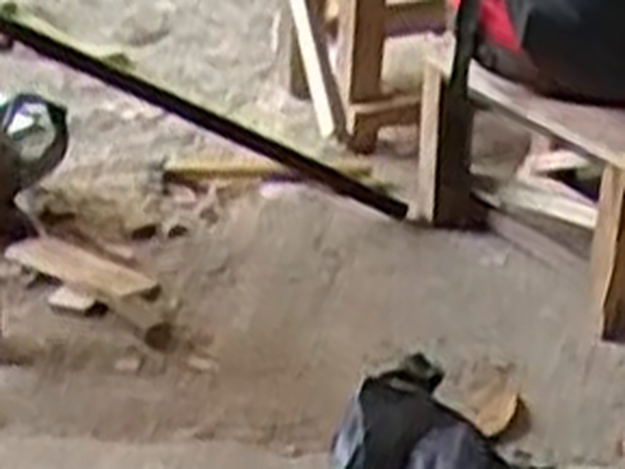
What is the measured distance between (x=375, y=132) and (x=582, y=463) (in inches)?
24.24

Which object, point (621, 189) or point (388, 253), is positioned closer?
point (621, 189)

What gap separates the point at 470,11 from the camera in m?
1.504

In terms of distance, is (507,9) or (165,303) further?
(165,303)

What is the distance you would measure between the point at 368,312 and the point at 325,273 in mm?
82

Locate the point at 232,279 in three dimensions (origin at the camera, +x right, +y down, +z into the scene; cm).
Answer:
(-8.3, 4.7, 161.0)

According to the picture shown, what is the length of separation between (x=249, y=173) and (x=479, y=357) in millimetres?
407

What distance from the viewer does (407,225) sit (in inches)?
66.12

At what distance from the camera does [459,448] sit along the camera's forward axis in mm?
1134

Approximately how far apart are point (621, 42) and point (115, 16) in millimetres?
1035

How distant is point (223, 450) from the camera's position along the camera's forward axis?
133.2 cm

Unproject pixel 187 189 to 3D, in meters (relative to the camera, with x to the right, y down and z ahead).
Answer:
(-0.143, -0.052, 1.774)

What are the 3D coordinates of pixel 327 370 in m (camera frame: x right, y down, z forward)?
(0.015, 0.130, 1.475)

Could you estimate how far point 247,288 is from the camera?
5.252 ft

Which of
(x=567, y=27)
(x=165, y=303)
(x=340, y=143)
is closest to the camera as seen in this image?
(x=567, y=27)

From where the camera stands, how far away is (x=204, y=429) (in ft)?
4.619

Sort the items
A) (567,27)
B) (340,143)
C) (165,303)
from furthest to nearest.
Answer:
1. (340,143)
2. (165,303)
3. (567,27)

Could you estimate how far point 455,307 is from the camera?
157.7 centimetres

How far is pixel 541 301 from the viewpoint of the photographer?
159.5 cm

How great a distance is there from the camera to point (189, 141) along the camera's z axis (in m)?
1.900

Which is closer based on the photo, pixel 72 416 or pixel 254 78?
pixel 72 416

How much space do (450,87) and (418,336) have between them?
25.9cm

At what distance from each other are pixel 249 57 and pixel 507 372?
70.6 cm
